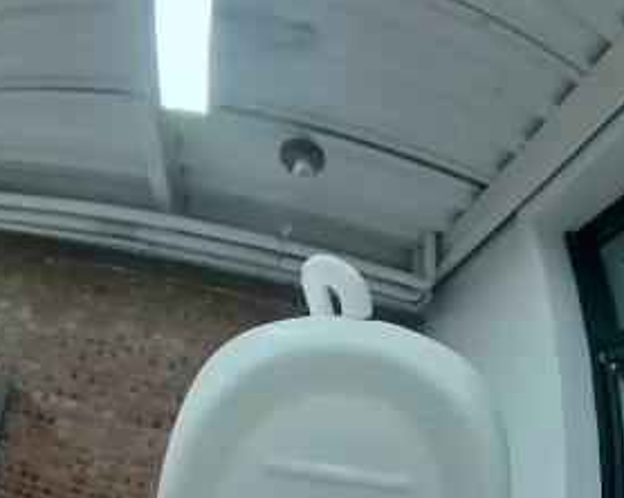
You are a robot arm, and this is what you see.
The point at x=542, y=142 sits 1.48 m from the camera.
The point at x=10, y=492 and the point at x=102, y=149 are 2.02 m apart.
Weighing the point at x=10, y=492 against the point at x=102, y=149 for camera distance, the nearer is the point at x=10, y=492.
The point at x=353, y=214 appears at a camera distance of 2.18 m.
